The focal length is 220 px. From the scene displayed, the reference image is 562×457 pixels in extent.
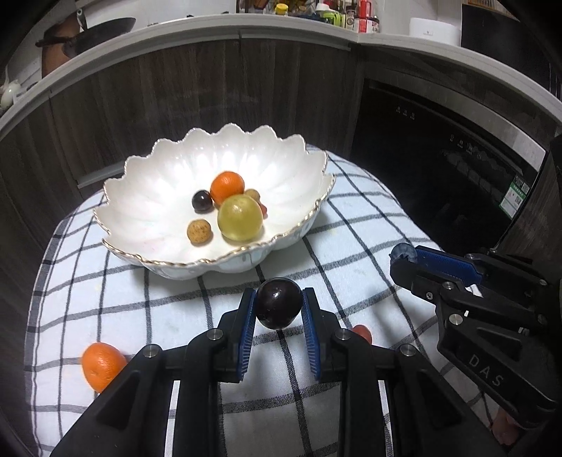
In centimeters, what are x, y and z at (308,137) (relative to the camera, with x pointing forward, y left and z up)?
(68.0, -10.4, 35.2)

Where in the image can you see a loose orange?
(102, 366)

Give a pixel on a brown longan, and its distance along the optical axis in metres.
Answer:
(199, 232), 0.211 metres

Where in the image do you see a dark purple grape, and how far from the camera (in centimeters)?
(278, 303), 10.7 centimeters

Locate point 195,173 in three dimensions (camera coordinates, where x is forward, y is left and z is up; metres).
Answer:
(0.313, 0.132, 0.105)

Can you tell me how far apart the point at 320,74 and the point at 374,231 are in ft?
1.866

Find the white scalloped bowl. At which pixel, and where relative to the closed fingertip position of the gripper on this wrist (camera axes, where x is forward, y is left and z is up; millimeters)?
[148, 211], offset (118, 174, 73)

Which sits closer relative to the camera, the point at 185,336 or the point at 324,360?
the point at 324,360

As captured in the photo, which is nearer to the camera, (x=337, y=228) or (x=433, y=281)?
(x=433, y=281)

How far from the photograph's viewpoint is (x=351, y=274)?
8.21 inches

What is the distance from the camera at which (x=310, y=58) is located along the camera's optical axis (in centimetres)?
46.7

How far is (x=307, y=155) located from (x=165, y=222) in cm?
20.5

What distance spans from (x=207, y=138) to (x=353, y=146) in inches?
22.76

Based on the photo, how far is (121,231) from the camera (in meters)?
0.187

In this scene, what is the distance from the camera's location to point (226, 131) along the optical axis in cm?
31.9

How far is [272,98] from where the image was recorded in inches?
21.34

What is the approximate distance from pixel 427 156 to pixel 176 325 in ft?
2.025

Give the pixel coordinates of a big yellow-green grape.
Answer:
(240, 218)

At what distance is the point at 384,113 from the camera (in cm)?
50.8

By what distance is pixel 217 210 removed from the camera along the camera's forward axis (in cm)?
26.1

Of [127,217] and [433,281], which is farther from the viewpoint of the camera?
[127,217]

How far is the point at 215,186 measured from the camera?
0.242m

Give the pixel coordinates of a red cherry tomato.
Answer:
(362,332)
